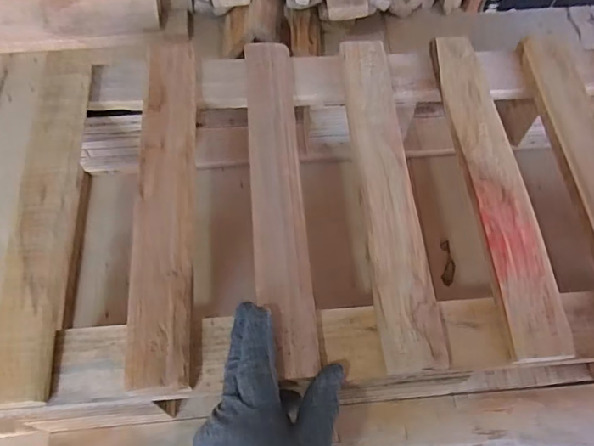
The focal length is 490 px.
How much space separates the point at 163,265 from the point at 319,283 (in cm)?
20.9

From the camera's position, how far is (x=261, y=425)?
31.5 cm

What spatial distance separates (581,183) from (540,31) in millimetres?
408

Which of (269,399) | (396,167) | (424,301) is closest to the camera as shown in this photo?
(269,399)

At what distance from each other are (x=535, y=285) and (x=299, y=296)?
0.652ft

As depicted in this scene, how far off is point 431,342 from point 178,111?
1.024 feet

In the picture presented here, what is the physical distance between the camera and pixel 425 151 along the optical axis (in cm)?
61.5

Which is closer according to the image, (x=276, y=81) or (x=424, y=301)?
(x=424, y=301)

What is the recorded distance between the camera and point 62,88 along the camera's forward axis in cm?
48.5

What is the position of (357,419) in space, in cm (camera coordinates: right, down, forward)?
(5.9, 18.9, 45.2)

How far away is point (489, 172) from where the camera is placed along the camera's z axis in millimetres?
454

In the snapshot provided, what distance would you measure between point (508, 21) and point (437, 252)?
413 millimetres

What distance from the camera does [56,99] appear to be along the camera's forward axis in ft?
1.576

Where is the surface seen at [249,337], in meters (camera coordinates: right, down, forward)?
(-0.034, 0.085, 0.350)

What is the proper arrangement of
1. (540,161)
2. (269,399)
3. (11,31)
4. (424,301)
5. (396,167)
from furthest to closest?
(11,31)
(540,161)
(396,167)
(424,301)
(269,399)

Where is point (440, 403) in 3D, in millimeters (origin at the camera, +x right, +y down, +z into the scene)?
(143, 180, 464)

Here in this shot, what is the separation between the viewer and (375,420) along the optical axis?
452 millimetres

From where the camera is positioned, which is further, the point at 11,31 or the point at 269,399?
the point at 11,31

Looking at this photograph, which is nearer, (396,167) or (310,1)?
(396,167)

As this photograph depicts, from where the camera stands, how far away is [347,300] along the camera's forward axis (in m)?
0.534

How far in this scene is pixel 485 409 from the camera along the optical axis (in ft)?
1.518

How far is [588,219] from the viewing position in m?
0.438

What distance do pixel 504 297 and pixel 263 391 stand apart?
8.39 inches
